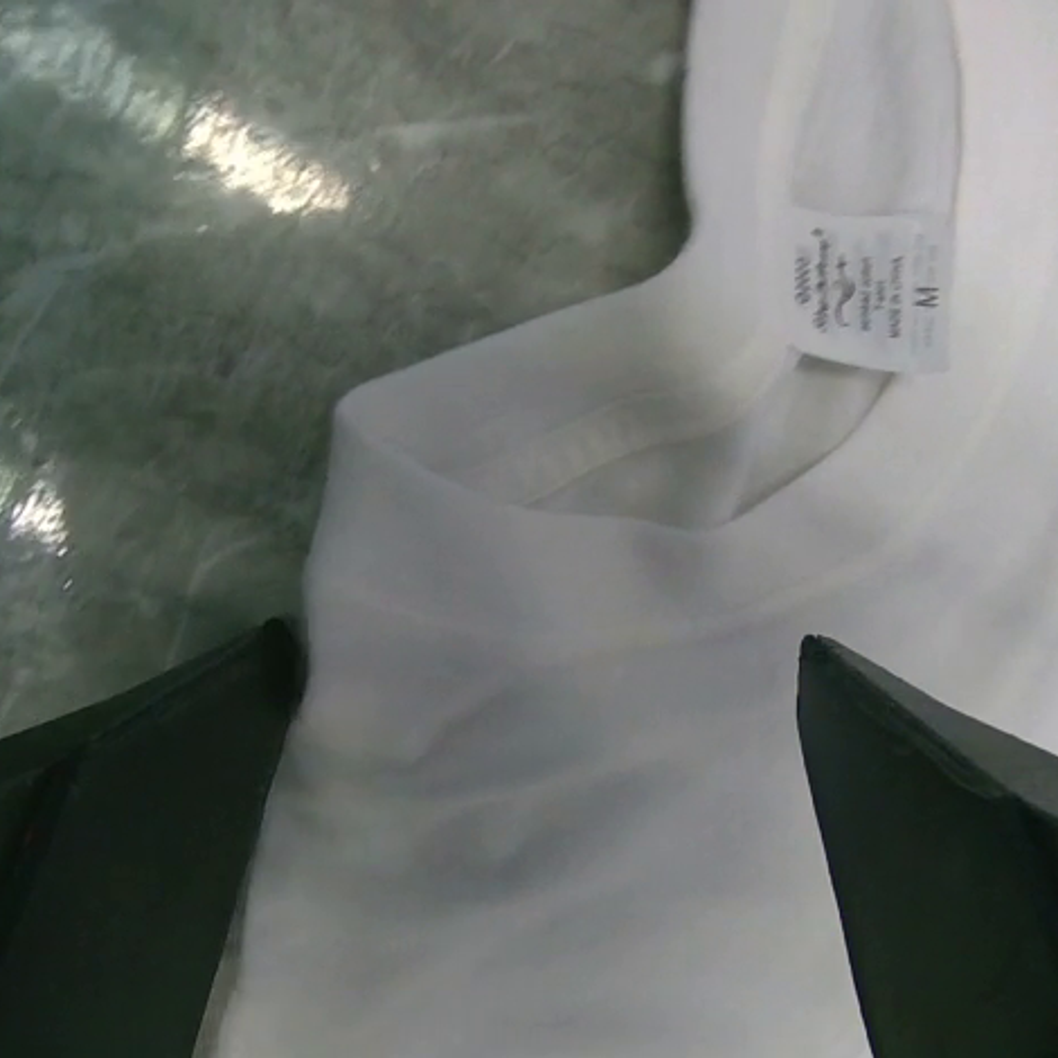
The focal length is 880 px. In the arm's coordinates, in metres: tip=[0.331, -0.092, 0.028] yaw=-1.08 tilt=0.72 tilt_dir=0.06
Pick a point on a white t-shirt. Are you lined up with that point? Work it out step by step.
White t-shirt: at (541, 865)
Spot straight below the gripper: (514, 621)
Gap right in the picture: about 0.006 m
Gap up in the picture: about -0.054 m
Picture right, in the arm's axes = (cos(yaw), sin(yaw)) = (cos(-1.08), sin(-1.08)) = (0.471, -0.882)
Picture up, in the arm's axes = (-sin(yaw), cos(yaw)) = (0.882, 0.471)
Move = gap right * picture right + gap up * picture up = 0.006 * (0.471, -0.882) + (-0.054) * (0.882, 0.471) = (-0.045, -0.031) m
Target = tip + move = (0.331, -0.092) + (-0.045, -0.031) = (0.286, -0.123) m
Length of the move = sqrt((-0.045)^2 + (-0.031)^2) = 0.055 m
Lined up (within 0.02 m)? 0.055 >= 0.02, so no
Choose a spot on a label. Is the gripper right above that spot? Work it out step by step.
Label: at (865, 291)
Spot straight below the gripper: (514, 621)
Gap right in the picture: about 0.069 m
Gap up in the picture: about 0.061 m
Picture right, in the arm's axes = (cos(yaw), sin(yaw)) = (cos(-1.08), sin(-1.08)) = (0.471, -0.882)
Picture up, in the arm's axes = (-sin(yaw), cos(yaw)) = (0.882, 0.471)
Move = gap right * picture right + gap up * picture up = 0.069 * (0.471, -0.882) + 0.061 * (0.882, 0.471) = (0.086, -0.032) m
Target = tip + move = (0.331, -0.092) + (0.086, -0.032) = (0.417, -0.124) m
Length of the move = sqrt(0.086^2 + (-0.032)^2) = 0.092 m
Lined up (within 0.02 m)? 0.092 >= 0.02, so no
